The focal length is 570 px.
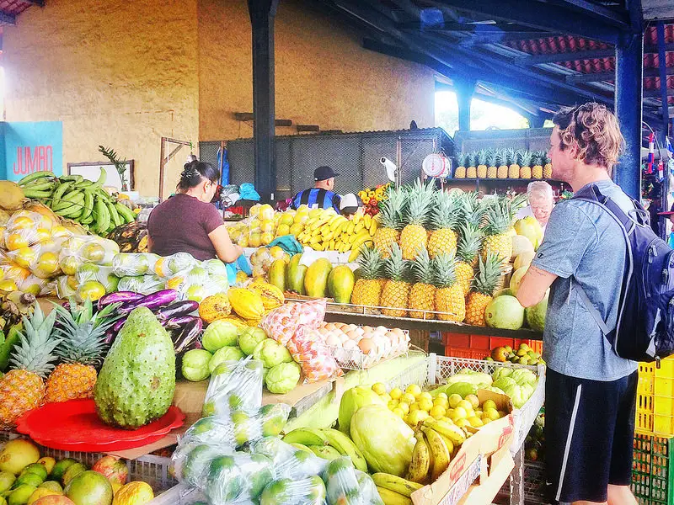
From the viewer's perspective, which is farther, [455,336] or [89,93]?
[89,93]

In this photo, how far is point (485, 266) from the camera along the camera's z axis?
11.7ft

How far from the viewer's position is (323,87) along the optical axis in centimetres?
1445

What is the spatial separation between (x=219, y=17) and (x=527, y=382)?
34.2 feet

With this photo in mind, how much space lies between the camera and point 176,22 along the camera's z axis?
1081 cm

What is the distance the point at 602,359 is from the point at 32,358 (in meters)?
2.33

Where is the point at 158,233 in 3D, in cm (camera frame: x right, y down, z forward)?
(-132, -14, 423)

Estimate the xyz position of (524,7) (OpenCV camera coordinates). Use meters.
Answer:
(2.52, -3.29, 7.65)

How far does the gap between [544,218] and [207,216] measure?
292 cm

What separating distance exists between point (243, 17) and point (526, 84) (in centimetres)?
702

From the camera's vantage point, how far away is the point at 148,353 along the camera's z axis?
1.88 meters

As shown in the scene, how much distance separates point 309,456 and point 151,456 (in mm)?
579

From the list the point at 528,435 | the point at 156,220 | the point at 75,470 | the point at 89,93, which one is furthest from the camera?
the point at 89,93

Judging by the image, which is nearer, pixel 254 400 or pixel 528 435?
pixel 254 400

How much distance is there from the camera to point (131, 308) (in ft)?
8.36

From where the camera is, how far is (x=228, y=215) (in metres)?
9.03

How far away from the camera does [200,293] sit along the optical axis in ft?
9.46

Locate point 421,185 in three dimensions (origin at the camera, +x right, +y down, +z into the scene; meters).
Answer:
(0.58, -0.46, 3.89)

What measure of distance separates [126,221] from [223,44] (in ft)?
23.3

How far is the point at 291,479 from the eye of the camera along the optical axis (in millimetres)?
1343

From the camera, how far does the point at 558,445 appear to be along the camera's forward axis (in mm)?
2459

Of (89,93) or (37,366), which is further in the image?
(89,93)

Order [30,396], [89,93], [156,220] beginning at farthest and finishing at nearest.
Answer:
[89,93], [156,220], [30,396]
